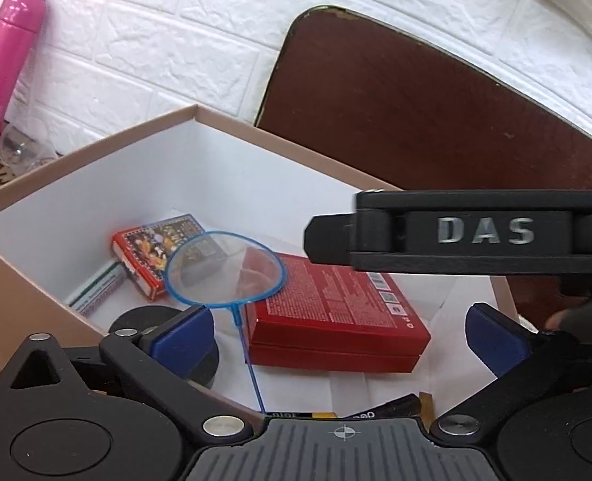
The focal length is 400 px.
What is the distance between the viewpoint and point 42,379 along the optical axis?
0.268ft

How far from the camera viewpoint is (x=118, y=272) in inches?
11.76

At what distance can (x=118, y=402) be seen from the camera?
67mm

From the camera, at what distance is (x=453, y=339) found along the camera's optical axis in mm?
315

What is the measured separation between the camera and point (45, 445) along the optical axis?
0.169ft

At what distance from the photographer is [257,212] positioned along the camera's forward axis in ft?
1.286

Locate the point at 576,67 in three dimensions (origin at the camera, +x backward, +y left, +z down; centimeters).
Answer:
(-27.5, -25.4, -15.6)

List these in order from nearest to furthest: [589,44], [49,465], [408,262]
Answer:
[49,465] → [408,262] → [589,44]

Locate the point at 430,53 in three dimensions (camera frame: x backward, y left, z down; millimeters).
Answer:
(-293, -109, -155)

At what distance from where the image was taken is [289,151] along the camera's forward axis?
35.6 centimetres

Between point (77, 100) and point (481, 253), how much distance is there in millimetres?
477

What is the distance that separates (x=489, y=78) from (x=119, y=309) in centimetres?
35.2

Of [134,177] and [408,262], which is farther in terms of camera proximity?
[134,177]

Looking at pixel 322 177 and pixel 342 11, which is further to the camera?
pixel 322 177

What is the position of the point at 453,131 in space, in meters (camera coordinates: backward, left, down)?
(-0.317, -0.135, -0.094)

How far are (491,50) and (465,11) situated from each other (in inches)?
1.67

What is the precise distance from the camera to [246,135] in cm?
35.9

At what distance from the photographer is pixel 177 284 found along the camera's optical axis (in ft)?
0.947

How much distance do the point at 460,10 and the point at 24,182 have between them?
35.0 centimetres

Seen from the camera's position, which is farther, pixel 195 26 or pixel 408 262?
pixel 195 26

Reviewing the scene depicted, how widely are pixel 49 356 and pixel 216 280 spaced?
0.702 feet

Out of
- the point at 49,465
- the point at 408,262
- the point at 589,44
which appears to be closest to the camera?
the point at 49,465

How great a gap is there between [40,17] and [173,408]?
488mm
